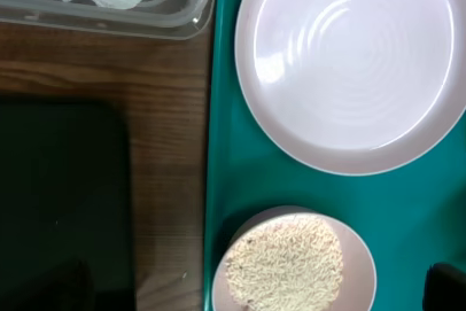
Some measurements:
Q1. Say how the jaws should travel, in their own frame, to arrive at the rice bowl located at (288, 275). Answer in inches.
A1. right: 1 in, down: 6 in, forward: 6 in

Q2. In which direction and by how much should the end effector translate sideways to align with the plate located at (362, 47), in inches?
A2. right: 3 in

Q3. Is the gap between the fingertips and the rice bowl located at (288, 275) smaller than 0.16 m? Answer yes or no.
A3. no

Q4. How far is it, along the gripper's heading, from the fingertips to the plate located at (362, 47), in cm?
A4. 21 cm

